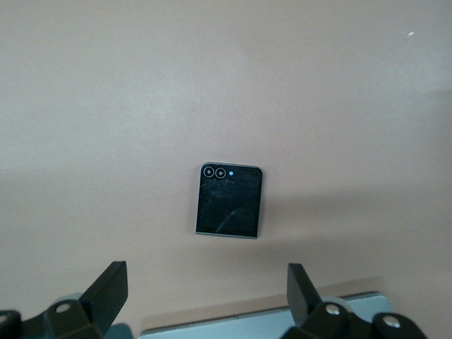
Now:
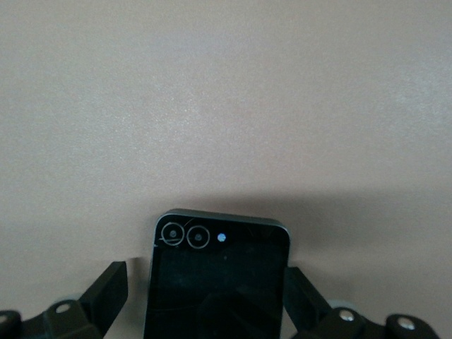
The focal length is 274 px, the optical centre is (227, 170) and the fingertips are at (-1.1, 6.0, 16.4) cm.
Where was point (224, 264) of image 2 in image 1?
[233, 186]
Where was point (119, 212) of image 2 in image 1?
[178, 162]
